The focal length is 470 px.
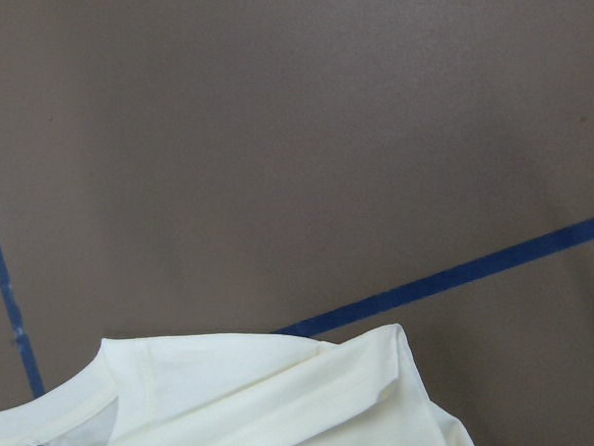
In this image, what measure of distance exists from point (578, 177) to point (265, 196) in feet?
0.537

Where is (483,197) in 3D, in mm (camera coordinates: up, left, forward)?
(14, -97, 247)

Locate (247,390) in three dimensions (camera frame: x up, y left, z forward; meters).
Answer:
(-0.096, 0.028, 0.267)

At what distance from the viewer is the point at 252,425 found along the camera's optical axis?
26.6 cm

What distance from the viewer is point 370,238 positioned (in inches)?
10.26

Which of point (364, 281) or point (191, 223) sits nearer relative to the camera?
point (364, 281)

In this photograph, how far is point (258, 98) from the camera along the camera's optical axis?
28.0 centimetres

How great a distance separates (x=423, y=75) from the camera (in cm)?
25.7

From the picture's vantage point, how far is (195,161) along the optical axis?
288mm

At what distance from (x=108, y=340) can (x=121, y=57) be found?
0.592ft

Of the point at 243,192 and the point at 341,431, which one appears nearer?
the point at 341,431

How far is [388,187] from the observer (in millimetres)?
260

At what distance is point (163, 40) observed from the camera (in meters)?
0.297

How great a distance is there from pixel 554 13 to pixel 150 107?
0.768 feet

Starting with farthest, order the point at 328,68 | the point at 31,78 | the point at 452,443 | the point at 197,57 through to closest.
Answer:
the point at 31,78
the point at 197,57
the point at 328,68
the point at 452,443

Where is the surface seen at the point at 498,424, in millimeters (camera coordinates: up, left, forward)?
(-103, -103, 241)

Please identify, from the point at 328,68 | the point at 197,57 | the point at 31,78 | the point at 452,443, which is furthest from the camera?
the point at 31,78

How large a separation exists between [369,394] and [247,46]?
211mm

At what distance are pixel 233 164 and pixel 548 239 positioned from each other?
176mm

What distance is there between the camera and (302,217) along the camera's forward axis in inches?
10.65

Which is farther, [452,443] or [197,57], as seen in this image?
[197,57]

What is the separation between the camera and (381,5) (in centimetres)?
26.4

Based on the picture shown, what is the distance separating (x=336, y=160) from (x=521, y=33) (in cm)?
11.5
